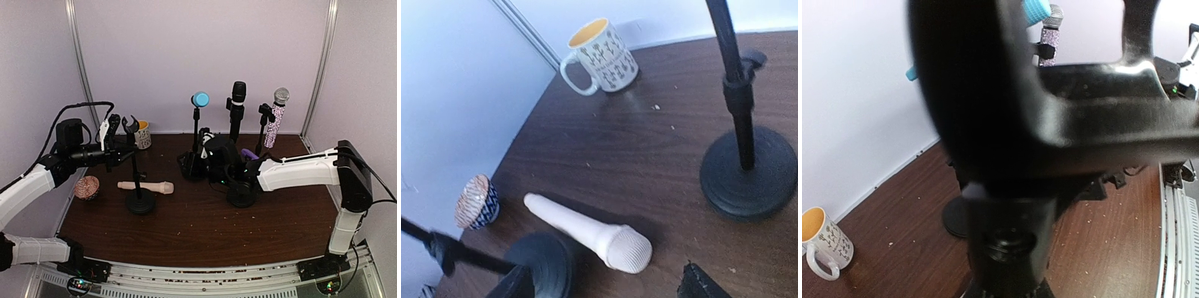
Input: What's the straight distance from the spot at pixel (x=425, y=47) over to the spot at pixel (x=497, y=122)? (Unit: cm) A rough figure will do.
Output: 27 centimeters
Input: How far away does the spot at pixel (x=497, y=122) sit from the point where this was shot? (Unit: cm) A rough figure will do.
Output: 63 centimeters
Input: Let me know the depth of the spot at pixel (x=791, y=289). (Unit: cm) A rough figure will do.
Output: 16 centimeters
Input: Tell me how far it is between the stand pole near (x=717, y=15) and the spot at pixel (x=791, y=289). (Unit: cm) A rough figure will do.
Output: 24 centimeters
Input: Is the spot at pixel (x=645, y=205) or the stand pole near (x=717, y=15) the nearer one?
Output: the stand pole near (x=717, y=15)
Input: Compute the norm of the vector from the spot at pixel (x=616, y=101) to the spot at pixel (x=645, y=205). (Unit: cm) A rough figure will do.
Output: 22 centimeters
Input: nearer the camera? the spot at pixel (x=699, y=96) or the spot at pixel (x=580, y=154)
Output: the spot at pixel (x=699, y=96)
